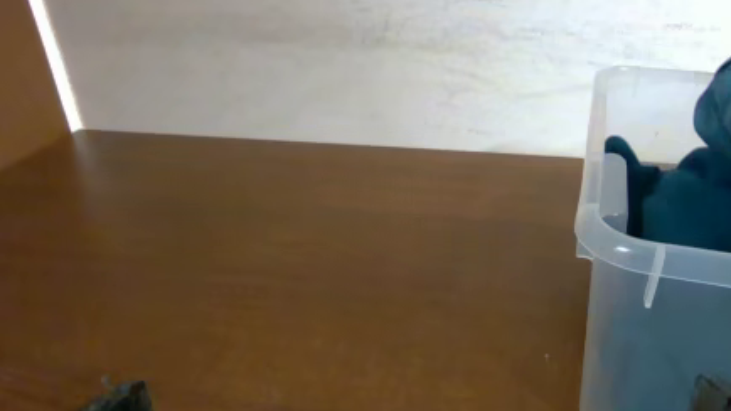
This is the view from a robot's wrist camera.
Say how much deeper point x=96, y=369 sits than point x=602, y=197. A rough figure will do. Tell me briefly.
Roughly 11 centimeters.
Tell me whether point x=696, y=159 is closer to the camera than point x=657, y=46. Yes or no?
Yes.
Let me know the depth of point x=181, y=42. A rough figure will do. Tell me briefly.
Maybe 66 centimeters.
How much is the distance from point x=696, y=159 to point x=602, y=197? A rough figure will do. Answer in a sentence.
My estimate is 17 centimeters.
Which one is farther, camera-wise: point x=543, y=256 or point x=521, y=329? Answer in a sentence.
I'd go with point x=543, y=256.
